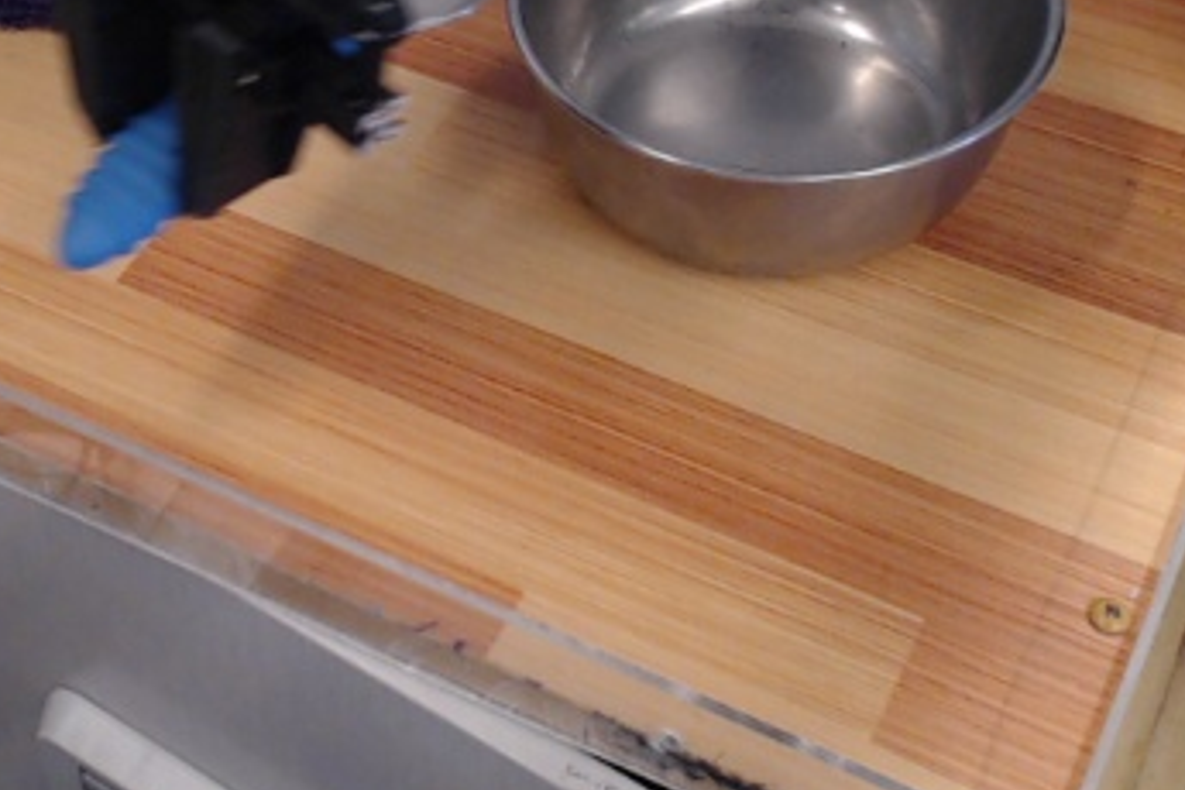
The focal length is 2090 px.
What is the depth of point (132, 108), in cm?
42.5
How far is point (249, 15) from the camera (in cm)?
37.3
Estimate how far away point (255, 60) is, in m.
0.371
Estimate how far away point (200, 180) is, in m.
0.398
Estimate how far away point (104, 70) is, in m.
0.411
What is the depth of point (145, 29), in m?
0.414
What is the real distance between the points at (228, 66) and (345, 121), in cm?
2.3
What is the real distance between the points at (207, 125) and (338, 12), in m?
0.044
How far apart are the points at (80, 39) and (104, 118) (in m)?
0.022
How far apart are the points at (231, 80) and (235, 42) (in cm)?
0.8
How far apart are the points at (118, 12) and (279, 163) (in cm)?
4.3
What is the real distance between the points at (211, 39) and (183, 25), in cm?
5.3
